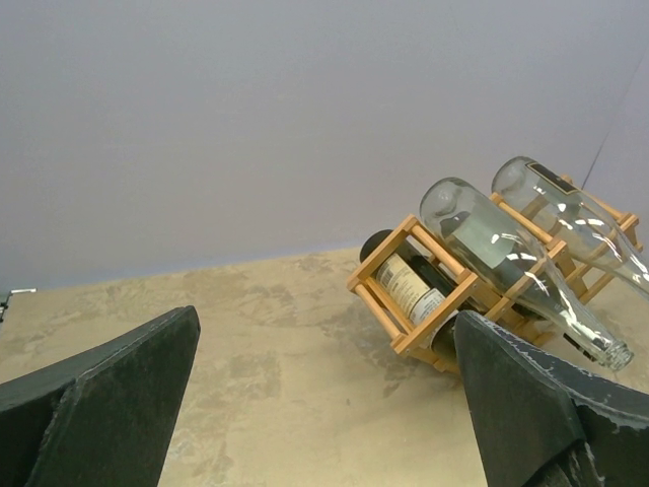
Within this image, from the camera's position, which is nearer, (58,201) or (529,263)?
(529,263)

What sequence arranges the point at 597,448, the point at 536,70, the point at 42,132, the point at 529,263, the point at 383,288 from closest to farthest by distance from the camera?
the point at 597,448 < the point at 529,263 < the point at 383,288 < the point at 42,132 < the point at 536,70

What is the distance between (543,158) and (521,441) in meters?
0.942

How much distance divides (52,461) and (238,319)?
661mm

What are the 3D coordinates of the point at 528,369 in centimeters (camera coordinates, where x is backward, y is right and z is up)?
(-8.8, 4.3, -2.6)

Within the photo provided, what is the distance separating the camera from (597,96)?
2.762 feet

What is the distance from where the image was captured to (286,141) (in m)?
0.727

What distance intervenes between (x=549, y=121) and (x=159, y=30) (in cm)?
71.6

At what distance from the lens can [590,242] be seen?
549 mm

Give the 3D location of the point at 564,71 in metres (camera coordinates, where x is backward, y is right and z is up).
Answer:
(-0.787, 0.447, 0.320)

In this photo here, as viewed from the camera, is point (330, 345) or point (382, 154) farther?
point (382, 154)

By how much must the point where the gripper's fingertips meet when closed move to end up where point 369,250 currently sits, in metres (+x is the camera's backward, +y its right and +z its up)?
(-0.483, 0.066, 0.016)

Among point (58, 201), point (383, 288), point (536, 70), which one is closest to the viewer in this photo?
point (383, 288)

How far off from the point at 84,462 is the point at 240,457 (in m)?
0.516

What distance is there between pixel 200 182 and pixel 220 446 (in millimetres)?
405

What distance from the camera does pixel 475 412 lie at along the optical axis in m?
0.121

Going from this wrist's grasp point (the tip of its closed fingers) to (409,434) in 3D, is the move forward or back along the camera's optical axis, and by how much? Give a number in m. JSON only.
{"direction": "forward", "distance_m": 0.429}

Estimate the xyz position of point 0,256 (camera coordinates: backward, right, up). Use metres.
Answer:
(-0.716, -0.514, -0.020)

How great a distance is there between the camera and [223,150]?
2.326 feet

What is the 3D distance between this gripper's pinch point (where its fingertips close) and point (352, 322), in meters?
0.594

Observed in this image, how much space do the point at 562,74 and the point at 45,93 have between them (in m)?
0.846

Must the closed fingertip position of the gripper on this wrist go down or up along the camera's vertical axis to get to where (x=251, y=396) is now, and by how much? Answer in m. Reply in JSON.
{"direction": "down", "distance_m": 0.188}

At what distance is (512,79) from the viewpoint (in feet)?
2.521

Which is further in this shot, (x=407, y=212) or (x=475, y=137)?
(x=407, y=212)

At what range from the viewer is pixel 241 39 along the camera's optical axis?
2.025ft

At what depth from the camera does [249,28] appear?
2.010 feet

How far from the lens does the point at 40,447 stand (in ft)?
0.242
